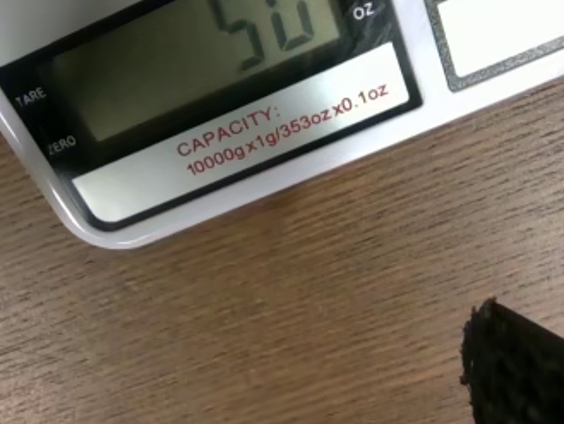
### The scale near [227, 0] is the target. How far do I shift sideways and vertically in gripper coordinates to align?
The gripper should go 3 millimeters right and 51 millimeters up.

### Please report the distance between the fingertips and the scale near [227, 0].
It's 56 millimeters.

